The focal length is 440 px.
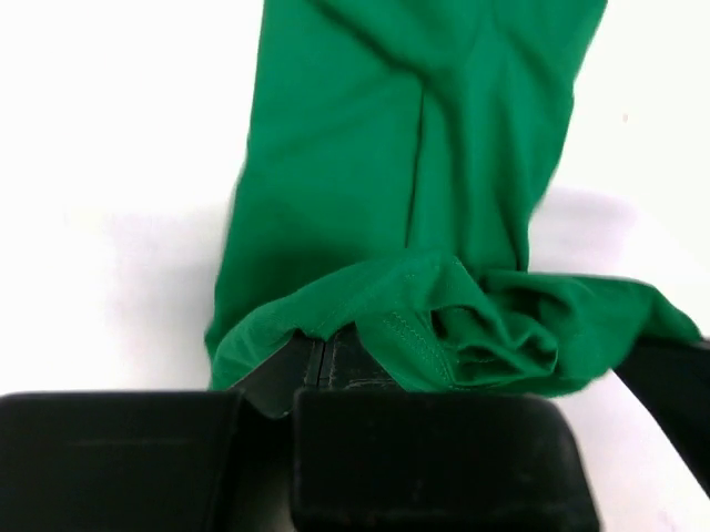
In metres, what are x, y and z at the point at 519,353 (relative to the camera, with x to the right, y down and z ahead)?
(0.066, 0.031, 0.165)

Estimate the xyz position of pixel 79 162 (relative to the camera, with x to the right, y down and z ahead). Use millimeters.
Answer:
(-133, -54, 215)

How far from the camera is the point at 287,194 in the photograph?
9.21 inches

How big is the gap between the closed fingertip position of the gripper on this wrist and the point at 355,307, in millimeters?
16

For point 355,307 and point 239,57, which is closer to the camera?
point 355,307

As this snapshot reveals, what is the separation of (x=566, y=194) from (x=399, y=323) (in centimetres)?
20.3

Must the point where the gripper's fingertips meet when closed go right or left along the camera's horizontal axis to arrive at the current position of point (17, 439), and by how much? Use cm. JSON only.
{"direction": "left", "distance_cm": 1.9}

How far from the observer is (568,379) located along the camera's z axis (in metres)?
0.172

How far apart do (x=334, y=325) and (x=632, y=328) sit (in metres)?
0.128

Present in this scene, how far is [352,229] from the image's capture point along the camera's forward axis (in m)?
0.243

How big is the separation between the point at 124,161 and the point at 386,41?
14.7cm

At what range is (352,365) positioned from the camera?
0.094 m

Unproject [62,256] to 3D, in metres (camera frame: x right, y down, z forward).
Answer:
(-0.147, -0.007, 0.224)

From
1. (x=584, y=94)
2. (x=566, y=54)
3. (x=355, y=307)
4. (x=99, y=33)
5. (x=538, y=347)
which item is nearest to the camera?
(x=355, y=307)

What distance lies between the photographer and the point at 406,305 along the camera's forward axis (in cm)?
15.1

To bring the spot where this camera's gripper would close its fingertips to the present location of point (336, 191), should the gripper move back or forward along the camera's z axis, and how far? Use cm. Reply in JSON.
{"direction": "forward", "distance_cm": 8.9}

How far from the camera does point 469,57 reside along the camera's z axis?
0.751 ft

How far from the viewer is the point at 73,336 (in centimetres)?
23.4

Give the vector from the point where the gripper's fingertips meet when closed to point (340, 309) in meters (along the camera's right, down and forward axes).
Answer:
(0.003, -0.005, -0.016)

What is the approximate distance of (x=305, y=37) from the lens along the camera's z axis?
0.221 meters

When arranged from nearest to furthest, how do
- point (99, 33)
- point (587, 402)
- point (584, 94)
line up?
point (99, 33) → point (584, 94) → point (587, 402)

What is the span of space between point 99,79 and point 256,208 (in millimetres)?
97

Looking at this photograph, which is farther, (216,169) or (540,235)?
(540,235)

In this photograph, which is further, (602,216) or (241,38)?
(602,216)

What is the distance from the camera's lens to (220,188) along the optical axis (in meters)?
0.235

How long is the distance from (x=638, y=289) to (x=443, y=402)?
0.182 m

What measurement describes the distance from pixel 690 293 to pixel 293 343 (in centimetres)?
36.9
